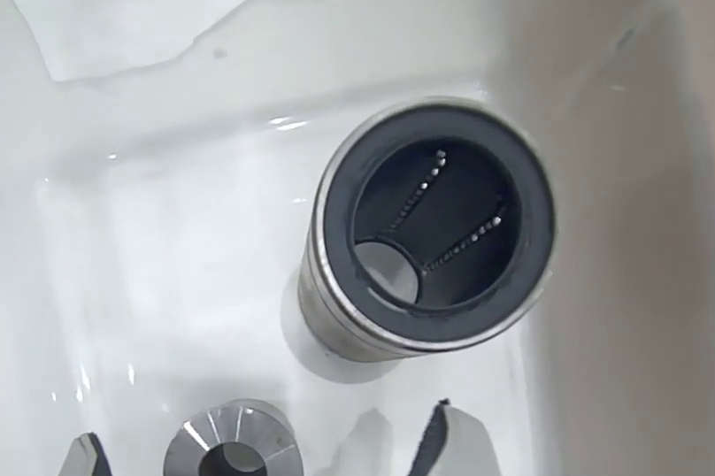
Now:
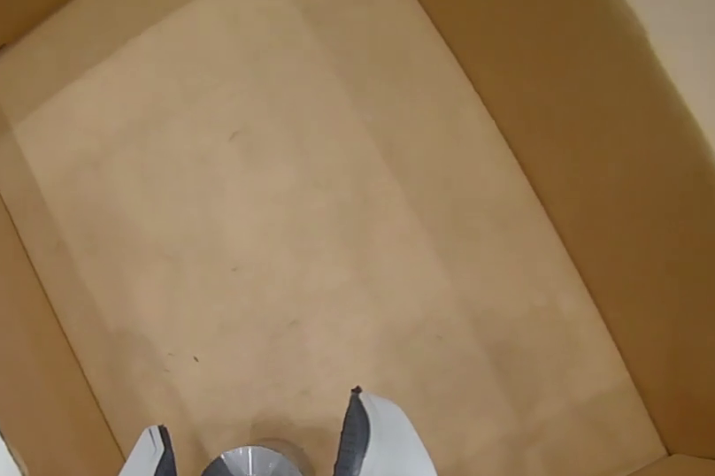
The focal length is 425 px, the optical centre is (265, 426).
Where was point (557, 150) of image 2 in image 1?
out of view
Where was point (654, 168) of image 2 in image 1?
out of view
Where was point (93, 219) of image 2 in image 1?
out of view
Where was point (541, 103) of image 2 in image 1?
out of view
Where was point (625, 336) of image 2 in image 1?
out of view
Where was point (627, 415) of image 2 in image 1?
out of view
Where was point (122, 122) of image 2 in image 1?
out of view
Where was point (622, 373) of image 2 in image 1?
out of view
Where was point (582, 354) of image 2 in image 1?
out of view
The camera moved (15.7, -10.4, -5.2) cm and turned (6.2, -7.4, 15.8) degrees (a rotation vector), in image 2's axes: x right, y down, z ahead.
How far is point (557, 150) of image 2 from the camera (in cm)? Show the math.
Match in image 1: out of view, so can't triangulate
Depth by eye ≈ 13.7 cm
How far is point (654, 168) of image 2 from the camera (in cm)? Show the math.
Match in image 1: out of view, so can't triangulate
Depth by eye ≈ 10.9 cm
